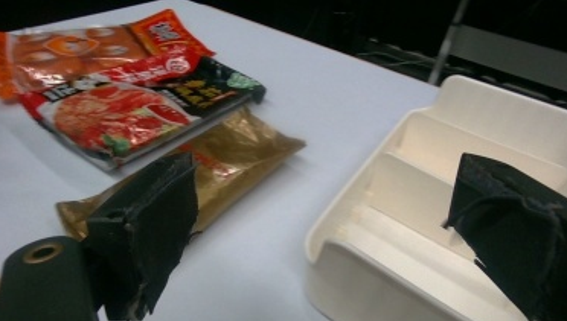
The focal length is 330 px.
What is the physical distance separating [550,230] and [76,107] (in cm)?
36.3

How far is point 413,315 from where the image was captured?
14.8 centimetres

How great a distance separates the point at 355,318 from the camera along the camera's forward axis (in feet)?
0.607

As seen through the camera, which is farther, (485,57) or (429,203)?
(485,57)

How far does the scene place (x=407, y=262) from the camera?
24.9cm

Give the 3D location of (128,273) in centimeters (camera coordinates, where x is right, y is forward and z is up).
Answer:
(-2.9, 6.3, -2.1)

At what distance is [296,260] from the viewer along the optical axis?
0.248 m

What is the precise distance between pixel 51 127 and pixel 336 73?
358 mm

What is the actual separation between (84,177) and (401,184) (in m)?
0.270

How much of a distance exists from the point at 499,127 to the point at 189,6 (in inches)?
23.45

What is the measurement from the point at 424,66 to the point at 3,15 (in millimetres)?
2009

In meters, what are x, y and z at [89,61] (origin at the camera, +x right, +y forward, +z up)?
(-0.242, 0.415, 0.124)

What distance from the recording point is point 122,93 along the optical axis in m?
0.340

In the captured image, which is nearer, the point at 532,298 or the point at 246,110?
the point at 532,298

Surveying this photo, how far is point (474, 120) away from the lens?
30.1 centimetres

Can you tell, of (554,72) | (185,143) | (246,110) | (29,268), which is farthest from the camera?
(554,72)

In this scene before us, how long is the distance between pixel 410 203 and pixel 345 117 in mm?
168

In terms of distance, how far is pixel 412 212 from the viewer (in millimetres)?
263

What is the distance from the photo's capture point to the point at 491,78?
1883mm

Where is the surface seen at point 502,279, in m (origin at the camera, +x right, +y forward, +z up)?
(0.049, 0.074, -0.027)

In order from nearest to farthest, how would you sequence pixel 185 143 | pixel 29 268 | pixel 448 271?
pixel 29 268 < pixel 448 271 < pixel 185 143

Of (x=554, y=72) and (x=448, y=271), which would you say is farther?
(x=554, y=72)

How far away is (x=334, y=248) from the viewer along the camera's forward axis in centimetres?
16.0
